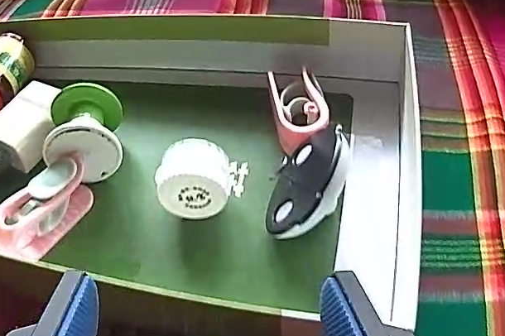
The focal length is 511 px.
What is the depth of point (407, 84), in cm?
20.6
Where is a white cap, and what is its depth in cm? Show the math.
Location: (193, 177)
Opposite edges: (181, 219), (217, 145)
Span in the image = sqrt((217 - 181)**2 + (219 - 145)**2) = 82 px
Physical span ~ 3.3 cm
Distance = focal length * physical span / span in the image = 511 * 3.3 / 82 = 20.6 cm
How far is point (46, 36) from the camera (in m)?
0.281
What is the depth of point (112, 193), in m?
0.221
